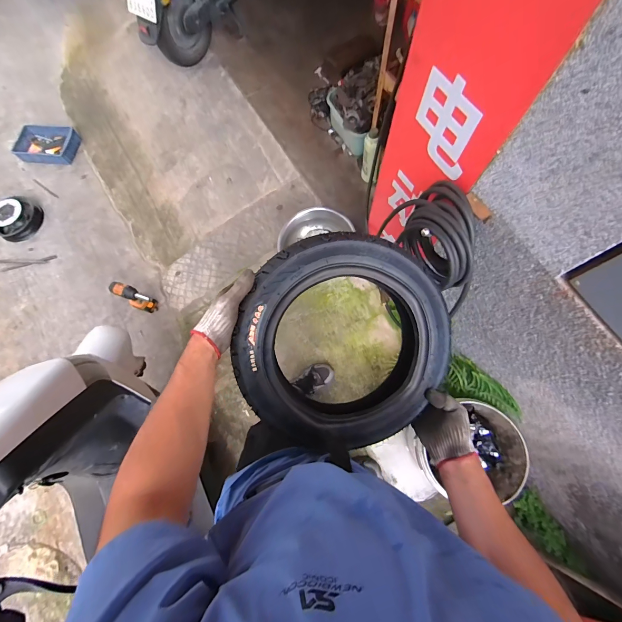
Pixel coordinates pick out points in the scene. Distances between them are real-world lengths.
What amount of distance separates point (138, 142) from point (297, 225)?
4.718 ft

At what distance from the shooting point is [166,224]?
1.902 meters

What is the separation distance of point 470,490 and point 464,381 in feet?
2.281

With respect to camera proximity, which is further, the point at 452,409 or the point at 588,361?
the point at 588,361

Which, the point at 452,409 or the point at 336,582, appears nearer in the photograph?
the point at 336,582

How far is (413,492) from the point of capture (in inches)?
51.15

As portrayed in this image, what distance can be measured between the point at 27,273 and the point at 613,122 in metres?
2.691

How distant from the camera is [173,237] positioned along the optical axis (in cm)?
185.6

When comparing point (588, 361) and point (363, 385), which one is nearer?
point (588, 361)

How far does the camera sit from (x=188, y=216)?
72.60 inches

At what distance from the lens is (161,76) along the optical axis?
2.214m

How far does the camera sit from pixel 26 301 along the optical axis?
1887 mm

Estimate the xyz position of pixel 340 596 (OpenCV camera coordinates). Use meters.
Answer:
(0.018, 0.175, 0.189)

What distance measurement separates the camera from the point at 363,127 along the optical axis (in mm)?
1559

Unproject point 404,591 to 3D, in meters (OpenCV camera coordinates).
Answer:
(0.059, 0.178, 0.197)

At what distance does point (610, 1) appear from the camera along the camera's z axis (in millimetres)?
354

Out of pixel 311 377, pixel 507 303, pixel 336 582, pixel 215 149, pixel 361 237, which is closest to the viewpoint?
pixel 336 582

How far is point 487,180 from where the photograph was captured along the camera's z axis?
62.4 centimetres

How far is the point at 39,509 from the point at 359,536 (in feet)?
6.601

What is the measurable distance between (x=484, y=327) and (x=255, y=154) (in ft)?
5.175

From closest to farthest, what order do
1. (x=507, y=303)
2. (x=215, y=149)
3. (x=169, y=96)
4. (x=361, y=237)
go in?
(x=361, y=237), (x=507, y=303), (x=215, y=149), (x=169, y=96)

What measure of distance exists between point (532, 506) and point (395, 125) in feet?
4.690

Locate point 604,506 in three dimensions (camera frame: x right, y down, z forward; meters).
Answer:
(0.814, 0.542, 0.859)
